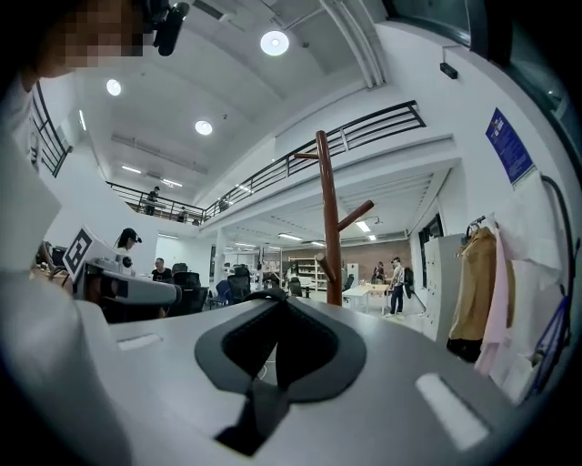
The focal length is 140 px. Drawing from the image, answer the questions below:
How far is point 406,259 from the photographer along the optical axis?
4.974 metres

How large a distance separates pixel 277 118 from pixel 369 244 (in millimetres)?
6409

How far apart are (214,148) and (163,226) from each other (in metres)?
3.925

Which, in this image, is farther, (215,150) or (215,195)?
(215,195)

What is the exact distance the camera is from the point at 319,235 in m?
5.405

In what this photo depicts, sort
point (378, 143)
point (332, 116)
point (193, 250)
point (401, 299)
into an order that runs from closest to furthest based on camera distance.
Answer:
point (378, 143) → point (332, 116) → point (401, 299) → point (193, 250)

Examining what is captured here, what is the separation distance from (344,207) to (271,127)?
3.181 meters

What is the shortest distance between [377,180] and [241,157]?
14.881ft

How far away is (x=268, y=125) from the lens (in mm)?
3678

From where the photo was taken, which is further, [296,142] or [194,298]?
[296,142]

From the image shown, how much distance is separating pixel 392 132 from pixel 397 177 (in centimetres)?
87.0

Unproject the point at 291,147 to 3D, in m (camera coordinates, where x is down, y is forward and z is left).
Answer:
(-2.072, 3.154, -0.042)

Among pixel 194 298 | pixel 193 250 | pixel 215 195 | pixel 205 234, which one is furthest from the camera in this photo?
pixel 215 195

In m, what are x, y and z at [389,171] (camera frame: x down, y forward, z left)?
(-0.751, 1.453, -1.275)

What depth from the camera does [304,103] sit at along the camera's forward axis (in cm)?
286.9

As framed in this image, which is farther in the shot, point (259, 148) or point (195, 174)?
point (195, 174)

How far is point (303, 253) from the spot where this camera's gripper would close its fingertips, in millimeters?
6106

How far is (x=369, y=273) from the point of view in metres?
5.852

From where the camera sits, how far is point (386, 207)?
10.094 ft

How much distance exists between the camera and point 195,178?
267.88 inches

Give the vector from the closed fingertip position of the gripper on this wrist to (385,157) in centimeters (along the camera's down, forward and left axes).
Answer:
(-102.3, 139.4, -128.3)

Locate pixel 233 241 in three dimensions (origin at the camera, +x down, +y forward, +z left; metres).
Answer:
(0.443, 5.174, 2.222)

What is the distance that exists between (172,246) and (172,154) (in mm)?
4423

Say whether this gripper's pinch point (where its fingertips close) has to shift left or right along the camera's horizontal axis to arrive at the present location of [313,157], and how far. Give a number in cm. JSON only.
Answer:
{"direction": "right", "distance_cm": 8.0}

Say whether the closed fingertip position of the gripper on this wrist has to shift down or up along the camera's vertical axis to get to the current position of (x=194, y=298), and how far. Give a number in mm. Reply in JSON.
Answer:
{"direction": "down", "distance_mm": 745}

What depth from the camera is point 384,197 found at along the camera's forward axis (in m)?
2.626

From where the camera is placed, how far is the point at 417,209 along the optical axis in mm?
3028
